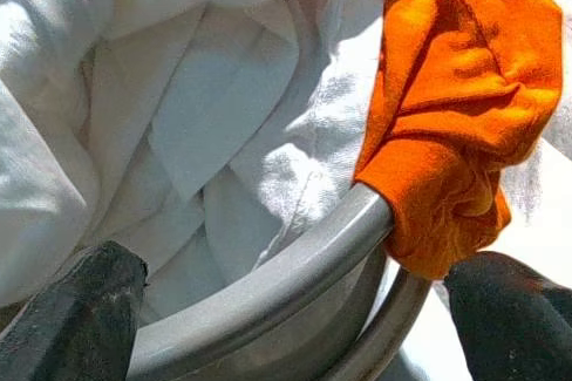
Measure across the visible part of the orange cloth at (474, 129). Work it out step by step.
Real span ≈ 5.1 cm
Opposite edges: (370, 112), (537, 140)
Span in pixels = √((537 - 370)² + (140 - 112)²) = 169 px
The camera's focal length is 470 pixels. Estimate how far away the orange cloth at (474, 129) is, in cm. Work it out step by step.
Depth = focal length · real span / span in pixels = 470 · 5.1 / 169 = 14.2 cm
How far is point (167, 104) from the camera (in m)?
0.161
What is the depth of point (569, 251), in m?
0.706
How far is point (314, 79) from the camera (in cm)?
15.3
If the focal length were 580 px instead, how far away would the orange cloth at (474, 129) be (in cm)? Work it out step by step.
Depth = focal length · real span / span in pixels = 580 · 5.1 / 169 = 17.5 cm
